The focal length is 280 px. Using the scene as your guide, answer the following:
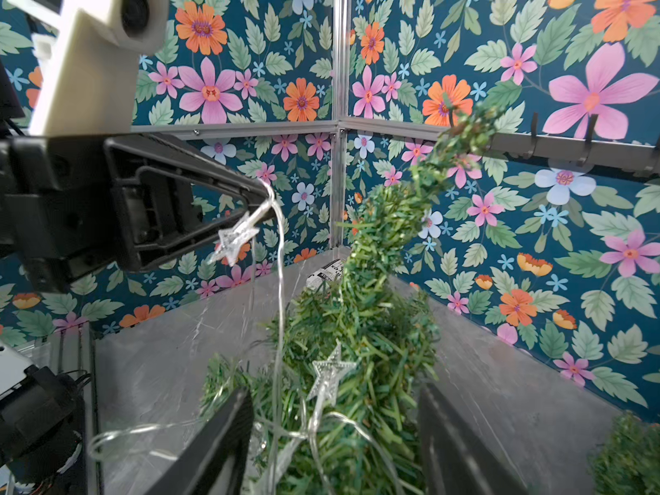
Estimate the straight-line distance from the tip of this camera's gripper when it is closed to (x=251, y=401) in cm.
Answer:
2.7

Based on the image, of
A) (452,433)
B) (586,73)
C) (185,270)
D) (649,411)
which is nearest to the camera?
(452,433)

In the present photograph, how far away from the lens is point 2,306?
54.5cm

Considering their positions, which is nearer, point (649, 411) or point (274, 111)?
point (649, 411)

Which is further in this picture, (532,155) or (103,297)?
(103,297)

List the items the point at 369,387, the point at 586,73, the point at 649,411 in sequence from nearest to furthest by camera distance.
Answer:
the point at 369,387
the point at 586,73
the point at 649,411

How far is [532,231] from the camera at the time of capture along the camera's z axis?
555mm

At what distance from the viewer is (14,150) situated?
0.107 meters

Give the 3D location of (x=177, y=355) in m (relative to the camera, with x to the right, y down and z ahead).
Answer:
(-0.317, 0.209, 0.577)

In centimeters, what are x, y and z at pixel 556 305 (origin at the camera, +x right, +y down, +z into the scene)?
(44.6, 10.7, 55.3)

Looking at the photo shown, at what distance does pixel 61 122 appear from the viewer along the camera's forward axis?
12.4cm

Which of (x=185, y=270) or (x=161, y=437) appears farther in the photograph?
(x=185, y=270)

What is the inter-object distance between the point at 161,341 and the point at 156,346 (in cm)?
1.4

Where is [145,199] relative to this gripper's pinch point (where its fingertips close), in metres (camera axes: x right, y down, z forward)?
(-0.097, -0.072, 0.048)

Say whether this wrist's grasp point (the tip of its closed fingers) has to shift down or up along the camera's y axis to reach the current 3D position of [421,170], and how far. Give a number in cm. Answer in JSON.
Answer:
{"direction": "up", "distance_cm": 7.7}

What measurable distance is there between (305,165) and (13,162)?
0.795 metres

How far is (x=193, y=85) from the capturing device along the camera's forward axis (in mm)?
612

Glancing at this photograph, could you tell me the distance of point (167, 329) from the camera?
25.12 inches

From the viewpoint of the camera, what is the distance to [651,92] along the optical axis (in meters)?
0.383

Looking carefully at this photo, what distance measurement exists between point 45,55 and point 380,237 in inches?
7.18

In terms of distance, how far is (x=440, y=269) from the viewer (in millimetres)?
743

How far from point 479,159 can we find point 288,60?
535 mm

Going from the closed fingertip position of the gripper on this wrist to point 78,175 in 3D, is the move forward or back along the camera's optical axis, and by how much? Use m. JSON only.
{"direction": "forward", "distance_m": 0.025}

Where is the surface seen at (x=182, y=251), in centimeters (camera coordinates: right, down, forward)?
(-8.1, 0.2, 15.2)

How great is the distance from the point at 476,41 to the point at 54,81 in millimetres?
662

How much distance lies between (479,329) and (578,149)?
396mm

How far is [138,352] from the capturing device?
58.0cm
